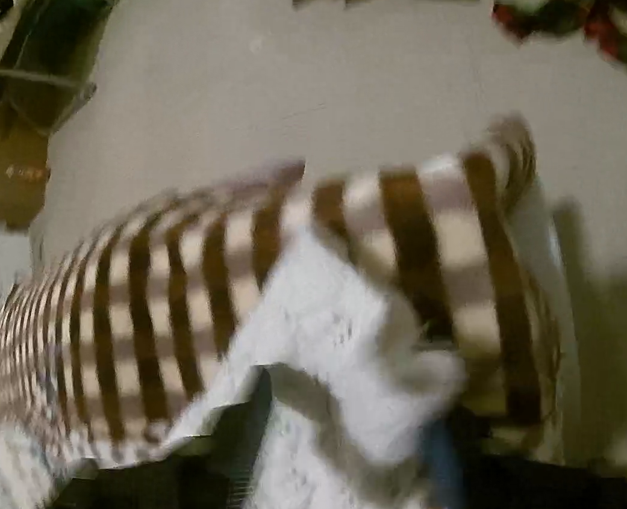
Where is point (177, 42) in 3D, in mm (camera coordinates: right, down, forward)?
(-337, -517, 750)

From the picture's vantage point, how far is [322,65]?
53.5cm

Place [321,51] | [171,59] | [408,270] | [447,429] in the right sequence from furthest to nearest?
1. [171,59]
2. [321,51]
3. [408,270]
4. [447,429]

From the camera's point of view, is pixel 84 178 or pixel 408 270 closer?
pixel 408 270

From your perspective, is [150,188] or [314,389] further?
[150,188]

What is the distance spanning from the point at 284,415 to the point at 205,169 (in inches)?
23.94

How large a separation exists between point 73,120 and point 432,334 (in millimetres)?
1315

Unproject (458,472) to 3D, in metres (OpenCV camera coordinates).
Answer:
(0.028, 0.043, 0.059)

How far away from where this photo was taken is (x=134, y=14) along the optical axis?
35.25 inches

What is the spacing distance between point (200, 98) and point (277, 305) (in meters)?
0.687

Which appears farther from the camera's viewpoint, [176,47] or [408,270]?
[176,47]

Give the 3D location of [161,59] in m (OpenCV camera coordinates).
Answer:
(-0.384, -0.489, 0.775)

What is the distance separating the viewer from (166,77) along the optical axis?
75.0 cm

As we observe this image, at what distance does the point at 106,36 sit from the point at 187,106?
2.300 ft

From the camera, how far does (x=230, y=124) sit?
0.619 meters

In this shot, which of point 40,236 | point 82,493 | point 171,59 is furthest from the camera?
point 40,236

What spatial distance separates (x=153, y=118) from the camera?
752mm

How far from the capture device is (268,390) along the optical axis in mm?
97

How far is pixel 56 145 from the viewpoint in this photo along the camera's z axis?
1035mm

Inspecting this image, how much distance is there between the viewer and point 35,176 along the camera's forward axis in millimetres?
1017

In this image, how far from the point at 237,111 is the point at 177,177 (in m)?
0.176

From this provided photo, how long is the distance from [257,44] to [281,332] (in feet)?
2.184

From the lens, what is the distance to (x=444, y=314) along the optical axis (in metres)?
0.097
